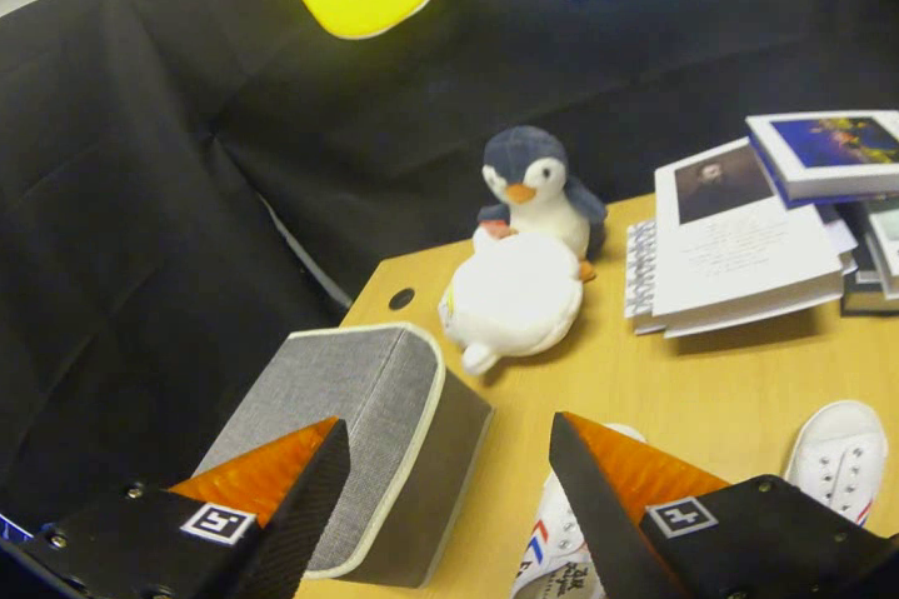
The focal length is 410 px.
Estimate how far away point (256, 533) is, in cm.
6.3
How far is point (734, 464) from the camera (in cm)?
23.4
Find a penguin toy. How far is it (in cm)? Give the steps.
Pixel: (547, 206)
Edges: (484, 178), (604, 218)
Span in pixels = sqrt((604 - 484)**2 + (218 - 178)**2) = 126 px
Actual span ~ 15.8 cm
Distance = focal length * actual span / span in pixels = 410 * 15.8 / 126 = 51.4 cm
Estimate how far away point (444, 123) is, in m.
0.710
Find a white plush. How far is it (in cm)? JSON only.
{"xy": [514, 294], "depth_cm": 43.2}
